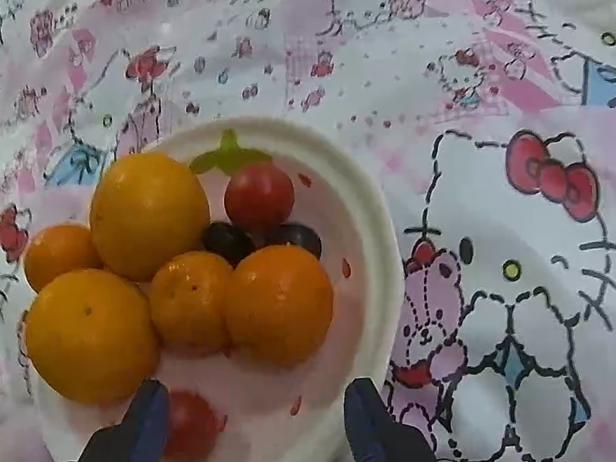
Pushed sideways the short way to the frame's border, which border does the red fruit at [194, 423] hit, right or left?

left

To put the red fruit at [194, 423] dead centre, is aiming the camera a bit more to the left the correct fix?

yes

